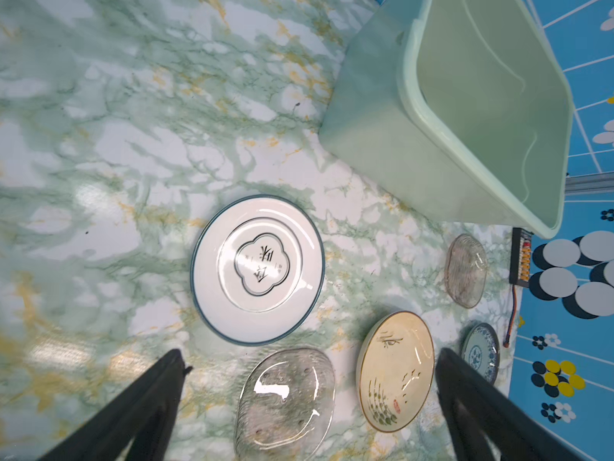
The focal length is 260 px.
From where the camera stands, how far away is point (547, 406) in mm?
665

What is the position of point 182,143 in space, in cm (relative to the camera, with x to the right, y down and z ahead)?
(-15.0, -9.9, 30.5)

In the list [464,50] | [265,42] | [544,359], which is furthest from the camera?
[544,359]

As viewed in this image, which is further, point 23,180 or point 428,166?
point 428,166

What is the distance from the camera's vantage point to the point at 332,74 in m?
0.408

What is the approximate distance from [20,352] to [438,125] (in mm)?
432

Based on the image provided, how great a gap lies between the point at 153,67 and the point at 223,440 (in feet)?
1.398

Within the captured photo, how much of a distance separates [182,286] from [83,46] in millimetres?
258

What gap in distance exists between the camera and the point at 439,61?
0.413 meters

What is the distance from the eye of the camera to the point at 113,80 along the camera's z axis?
0.889 ft

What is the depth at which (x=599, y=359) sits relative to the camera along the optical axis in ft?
2.021

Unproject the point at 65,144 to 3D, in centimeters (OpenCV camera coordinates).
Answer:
(-24.1, -8.1, 25.5)

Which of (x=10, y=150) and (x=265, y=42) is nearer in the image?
(x=10, y=150)

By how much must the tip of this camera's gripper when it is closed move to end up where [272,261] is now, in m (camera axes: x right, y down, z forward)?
(-0.046, -0.006, 0.263)

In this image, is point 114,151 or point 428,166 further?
point 428,166

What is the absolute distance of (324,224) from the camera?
40.5 centimetres

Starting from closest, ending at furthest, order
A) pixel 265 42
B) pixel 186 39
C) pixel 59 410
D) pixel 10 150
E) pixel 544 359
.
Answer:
pixel 10 150, pixel 59 410, pixel 186 39, pixel 265 42, pixel 544 359

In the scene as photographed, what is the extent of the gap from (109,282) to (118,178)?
0.337ft

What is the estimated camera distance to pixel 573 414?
625mm

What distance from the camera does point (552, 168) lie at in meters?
0.397

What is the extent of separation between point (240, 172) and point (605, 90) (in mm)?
735

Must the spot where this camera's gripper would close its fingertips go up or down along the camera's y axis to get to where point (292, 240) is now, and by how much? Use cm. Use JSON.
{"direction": "up", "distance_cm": 3.3}

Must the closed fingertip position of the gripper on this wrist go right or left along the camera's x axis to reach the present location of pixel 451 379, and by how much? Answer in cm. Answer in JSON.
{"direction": "right", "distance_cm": 4.7}

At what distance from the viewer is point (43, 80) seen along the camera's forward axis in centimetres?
24.5

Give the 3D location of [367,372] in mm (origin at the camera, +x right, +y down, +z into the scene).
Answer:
(101, 217, 438)

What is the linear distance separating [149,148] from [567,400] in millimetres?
995

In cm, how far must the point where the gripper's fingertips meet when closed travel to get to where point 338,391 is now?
37.9
